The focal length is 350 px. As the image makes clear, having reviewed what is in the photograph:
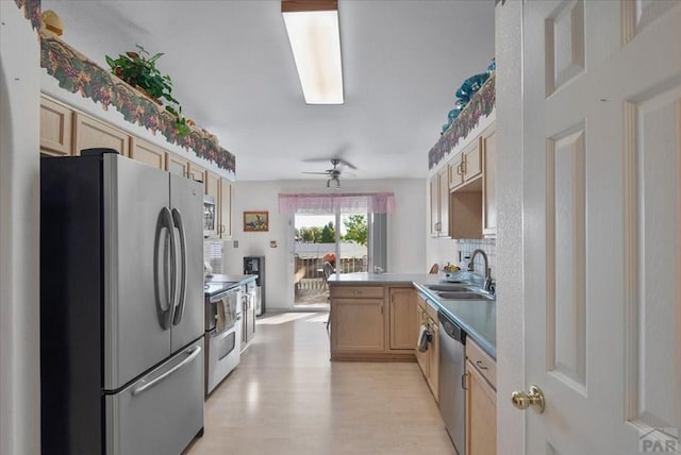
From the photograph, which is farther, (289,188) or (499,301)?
(289,188)

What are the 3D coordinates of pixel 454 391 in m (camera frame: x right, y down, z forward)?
(0.66, 0.95, 2.04)

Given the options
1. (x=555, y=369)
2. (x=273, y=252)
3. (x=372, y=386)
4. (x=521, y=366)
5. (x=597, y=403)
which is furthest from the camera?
(x=273, y=252)

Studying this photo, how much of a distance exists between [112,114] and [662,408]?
250cm

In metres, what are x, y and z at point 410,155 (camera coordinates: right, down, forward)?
(0.95, -0.98, 4.84)

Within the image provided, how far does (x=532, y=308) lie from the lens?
956 millimetres

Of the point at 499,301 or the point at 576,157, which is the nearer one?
the point at 576,157

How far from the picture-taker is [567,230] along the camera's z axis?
800 millimetres

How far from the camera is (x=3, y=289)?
1259 mm

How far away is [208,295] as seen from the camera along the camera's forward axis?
2.85 metres

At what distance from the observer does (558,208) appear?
0.84 m

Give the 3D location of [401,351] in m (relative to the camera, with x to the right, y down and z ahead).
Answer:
(0.64, 1.29, 3.68)

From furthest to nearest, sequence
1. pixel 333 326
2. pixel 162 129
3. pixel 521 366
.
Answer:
pixel 333 326 > pixel 162 129 > pixel 521 366

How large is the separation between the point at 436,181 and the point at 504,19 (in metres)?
2.48

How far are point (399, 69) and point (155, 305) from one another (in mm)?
2142

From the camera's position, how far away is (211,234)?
3330 mm

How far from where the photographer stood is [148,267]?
1.70 m

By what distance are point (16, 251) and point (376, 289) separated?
9.64ft

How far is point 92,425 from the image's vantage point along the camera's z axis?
1479 millimetres

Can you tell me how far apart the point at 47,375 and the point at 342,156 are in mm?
3940

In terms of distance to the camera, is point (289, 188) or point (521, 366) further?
point (289, 188)

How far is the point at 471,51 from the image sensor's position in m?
2.25

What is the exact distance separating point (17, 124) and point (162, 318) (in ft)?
3.34
